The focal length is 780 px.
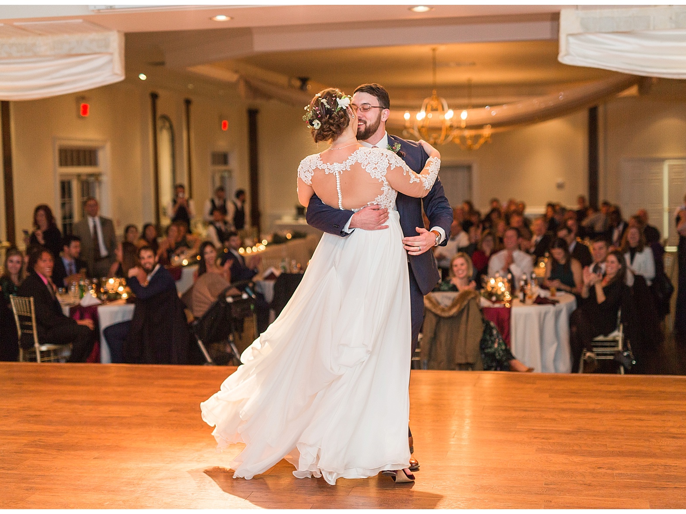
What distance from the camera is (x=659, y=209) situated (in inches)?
600

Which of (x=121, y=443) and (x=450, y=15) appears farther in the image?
(x=450, y=15)

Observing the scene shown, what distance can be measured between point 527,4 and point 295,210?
42.9 ft

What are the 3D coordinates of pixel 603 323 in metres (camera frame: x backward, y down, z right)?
(-6.42, 0.55, 2.15)

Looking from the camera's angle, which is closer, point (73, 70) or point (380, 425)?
point (380, 425)

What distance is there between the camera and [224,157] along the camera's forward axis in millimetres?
16717

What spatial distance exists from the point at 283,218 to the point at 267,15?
38.7 ft

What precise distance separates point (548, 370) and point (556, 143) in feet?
36.8

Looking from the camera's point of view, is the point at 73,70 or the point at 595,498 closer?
the point at 595,498

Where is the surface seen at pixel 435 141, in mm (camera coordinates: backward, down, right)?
(-11579, -1713, 1367)

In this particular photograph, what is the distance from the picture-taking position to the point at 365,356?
3.03 metres

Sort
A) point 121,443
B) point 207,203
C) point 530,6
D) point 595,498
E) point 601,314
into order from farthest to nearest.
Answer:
point 207,203, point 601,314, point 530,6, point 121,443, point 595,498

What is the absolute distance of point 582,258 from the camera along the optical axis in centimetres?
801

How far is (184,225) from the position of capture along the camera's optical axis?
10313mm

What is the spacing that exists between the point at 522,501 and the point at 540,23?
15.7 feet

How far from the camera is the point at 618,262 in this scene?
649cm

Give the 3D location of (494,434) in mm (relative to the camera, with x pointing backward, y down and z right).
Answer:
(-3797, 864, 740)

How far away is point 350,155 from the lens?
2988 millimetres

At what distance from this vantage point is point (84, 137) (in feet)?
38.1

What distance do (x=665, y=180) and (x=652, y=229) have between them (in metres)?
6.73

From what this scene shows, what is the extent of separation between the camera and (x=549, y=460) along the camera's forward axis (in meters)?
3.41

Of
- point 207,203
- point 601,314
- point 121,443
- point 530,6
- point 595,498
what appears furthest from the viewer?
point 207,203

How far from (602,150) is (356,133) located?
1375 centimetres
